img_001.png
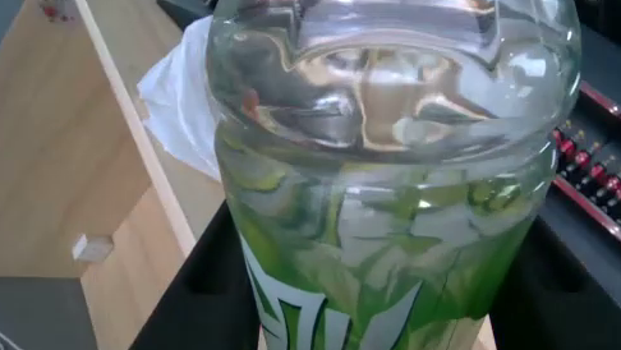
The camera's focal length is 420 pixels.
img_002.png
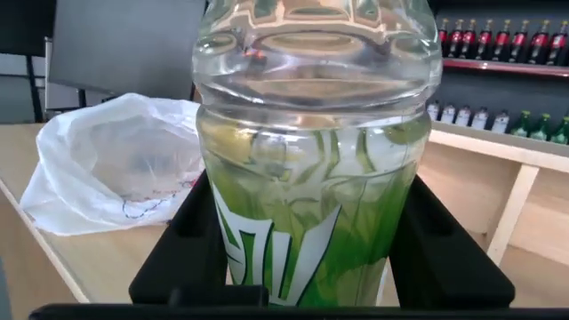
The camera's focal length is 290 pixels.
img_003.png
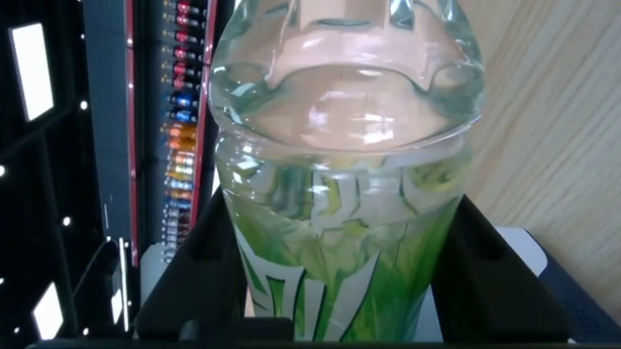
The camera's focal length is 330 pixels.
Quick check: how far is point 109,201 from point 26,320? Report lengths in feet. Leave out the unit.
6.7
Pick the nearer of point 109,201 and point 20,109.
point 109,201
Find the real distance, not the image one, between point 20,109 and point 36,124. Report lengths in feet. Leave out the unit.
0.6
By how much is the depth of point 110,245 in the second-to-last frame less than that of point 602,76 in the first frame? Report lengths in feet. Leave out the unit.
4.7
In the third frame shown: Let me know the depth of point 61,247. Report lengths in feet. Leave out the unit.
10.7
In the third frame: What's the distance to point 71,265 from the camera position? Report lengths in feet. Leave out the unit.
11.4
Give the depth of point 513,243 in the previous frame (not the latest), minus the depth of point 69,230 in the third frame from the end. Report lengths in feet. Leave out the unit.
-2.7
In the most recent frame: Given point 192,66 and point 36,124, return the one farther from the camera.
point 36,124
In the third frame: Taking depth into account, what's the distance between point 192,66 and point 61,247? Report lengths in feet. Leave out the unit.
9.0
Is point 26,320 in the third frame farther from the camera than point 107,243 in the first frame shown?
Yes
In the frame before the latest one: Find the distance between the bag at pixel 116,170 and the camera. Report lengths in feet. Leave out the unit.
1.9
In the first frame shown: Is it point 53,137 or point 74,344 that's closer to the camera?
point 53,137
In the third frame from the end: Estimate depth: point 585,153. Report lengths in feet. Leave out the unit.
5.9
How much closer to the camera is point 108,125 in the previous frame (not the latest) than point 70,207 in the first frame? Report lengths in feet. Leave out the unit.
2.3
